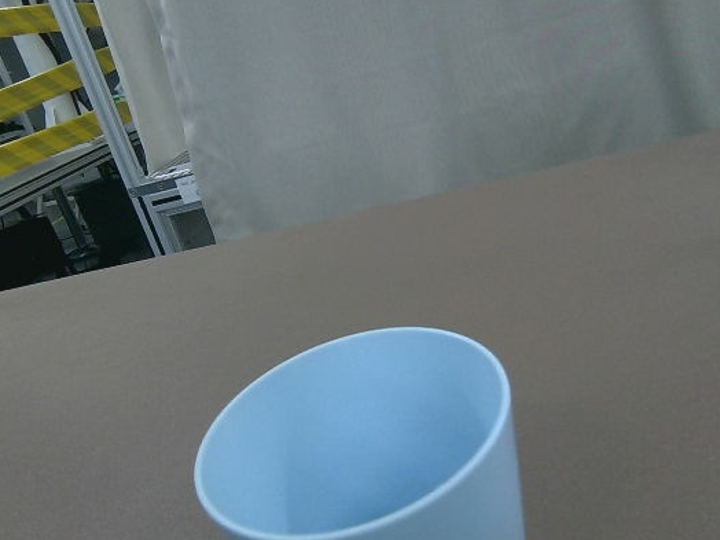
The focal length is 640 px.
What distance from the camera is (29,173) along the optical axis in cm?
202.4

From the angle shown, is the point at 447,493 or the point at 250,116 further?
the point at 250,116

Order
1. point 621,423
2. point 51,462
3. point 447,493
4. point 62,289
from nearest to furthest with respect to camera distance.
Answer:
point 447,493 → point 621,423 → point 51,462 → point 62,289

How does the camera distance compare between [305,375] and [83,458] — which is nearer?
[305,375]

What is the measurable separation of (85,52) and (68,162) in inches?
40.87

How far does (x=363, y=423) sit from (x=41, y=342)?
402mm

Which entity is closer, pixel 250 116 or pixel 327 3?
pixel 327 3

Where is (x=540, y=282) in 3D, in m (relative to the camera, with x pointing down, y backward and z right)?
(0.007, -0.371, 0.106)

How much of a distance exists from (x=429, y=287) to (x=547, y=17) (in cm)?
82.5

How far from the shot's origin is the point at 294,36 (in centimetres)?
111.1

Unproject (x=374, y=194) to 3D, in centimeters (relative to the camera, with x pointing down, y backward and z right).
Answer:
(-14.1, -118.9, 2.7)

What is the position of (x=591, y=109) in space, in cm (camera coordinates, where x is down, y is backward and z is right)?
(-28.0, -109.0, 40.3)

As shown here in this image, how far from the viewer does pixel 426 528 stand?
13.0cm

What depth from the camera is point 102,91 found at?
1253 millimetres

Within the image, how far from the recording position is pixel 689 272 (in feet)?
1.094

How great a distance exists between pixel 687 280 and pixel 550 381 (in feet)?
0.347

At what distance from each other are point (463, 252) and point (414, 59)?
743 millimetres

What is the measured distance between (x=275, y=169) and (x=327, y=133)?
12.3 centimetres

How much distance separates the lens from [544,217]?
0.461m

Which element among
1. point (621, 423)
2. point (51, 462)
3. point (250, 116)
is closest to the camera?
point (621, 423)

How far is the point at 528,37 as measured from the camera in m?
1.068

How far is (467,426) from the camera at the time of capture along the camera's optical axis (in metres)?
0.178

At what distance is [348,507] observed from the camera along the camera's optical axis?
0.198 meters
